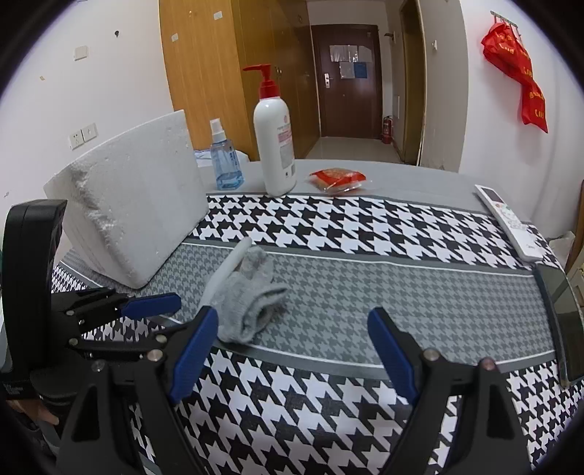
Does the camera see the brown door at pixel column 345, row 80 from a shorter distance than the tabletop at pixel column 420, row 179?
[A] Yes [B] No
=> B
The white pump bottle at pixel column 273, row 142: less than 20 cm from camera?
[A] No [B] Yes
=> A
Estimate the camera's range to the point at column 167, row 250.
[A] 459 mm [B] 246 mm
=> B
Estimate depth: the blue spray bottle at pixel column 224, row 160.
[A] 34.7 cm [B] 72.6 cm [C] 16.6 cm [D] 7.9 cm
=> A
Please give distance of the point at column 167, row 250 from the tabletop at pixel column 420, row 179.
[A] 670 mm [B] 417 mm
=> B
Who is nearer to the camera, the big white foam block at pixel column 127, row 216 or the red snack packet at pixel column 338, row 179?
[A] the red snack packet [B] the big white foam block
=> B
